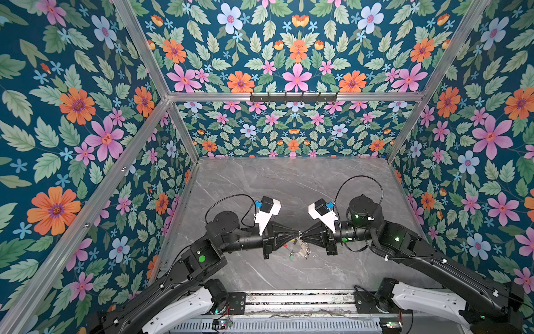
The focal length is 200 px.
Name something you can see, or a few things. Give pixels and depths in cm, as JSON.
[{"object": "black hook rail", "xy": [284, 97], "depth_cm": 93.9}, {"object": "aluminium base rail", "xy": [324, 312], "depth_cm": 74.3}]
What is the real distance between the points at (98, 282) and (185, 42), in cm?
88.0
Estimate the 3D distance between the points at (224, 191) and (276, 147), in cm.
39.7
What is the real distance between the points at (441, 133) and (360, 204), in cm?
67.1
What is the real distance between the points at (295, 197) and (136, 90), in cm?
81.8
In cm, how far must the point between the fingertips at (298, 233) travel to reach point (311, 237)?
5.7
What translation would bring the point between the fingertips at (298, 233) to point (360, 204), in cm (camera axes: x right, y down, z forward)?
14.8, -8.8, -5.9
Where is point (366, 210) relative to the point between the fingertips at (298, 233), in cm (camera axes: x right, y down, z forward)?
15.4, -7.6, -8.1
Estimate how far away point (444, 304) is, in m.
0.51
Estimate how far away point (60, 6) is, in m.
0.52
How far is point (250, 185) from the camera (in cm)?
110.3
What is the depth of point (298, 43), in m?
0.79
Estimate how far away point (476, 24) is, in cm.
72.1
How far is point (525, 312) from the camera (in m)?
0.58
